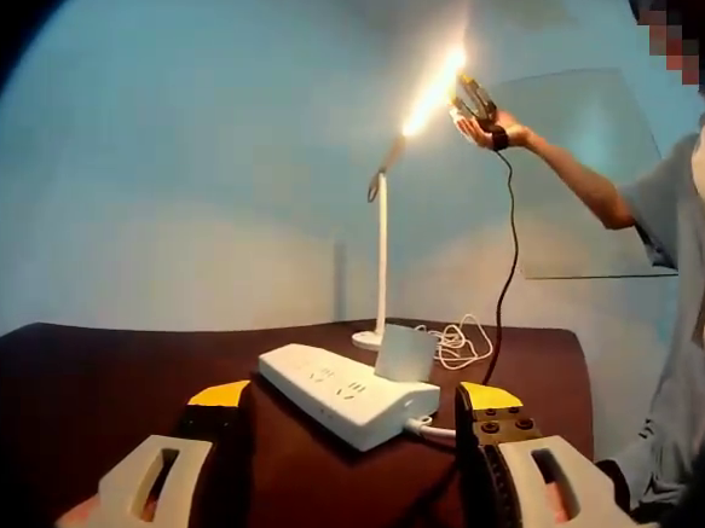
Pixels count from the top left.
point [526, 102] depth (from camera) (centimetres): 60.2
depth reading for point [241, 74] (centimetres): 58.6
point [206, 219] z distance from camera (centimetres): 54.8
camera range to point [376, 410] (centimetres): 17.0
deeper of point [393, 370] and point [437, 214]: point [437, 214]
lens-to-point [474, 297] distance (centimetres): 78.4
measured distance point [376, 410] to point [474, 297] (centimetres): 72.7
